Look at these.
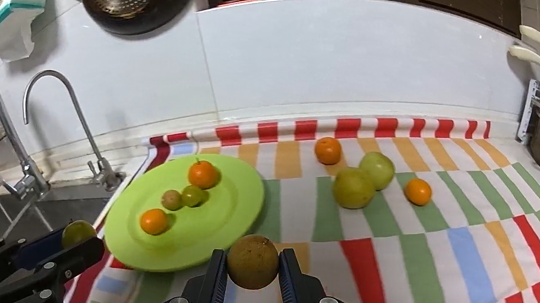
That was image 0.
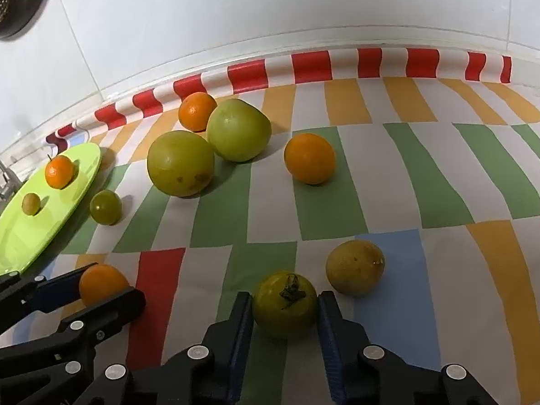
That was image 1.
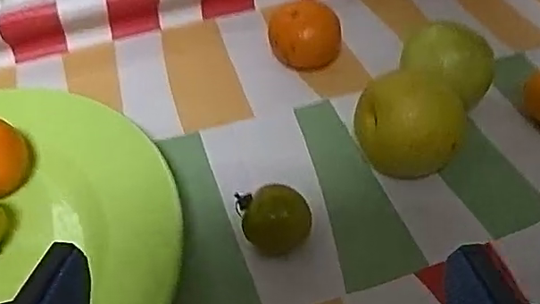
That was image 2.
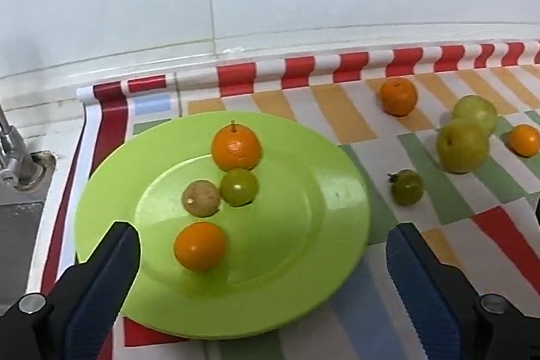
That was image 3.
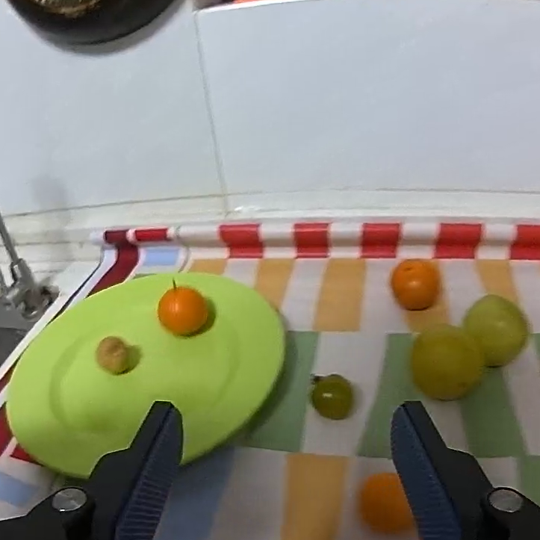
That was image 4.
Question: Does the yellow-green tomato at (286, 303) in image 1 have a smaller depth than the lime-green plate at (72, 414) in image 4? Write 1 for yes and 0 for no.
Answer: 1

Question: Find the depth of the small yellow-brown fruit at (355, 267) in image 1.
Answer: 11.8 cm

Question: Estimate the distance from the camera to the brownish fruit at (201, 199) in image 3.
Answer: 26.7 cm

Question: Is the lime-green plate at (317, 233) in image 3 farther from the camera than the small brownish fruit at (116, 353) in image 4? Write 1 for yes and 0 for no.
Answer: 0

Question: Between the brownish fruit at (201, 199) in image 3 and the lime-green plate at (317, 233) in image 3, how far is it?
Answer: 8.6 cm

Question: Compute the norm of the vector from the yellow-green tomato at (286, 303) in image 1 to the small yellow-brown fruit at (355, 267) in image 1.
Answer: 3.4 cm

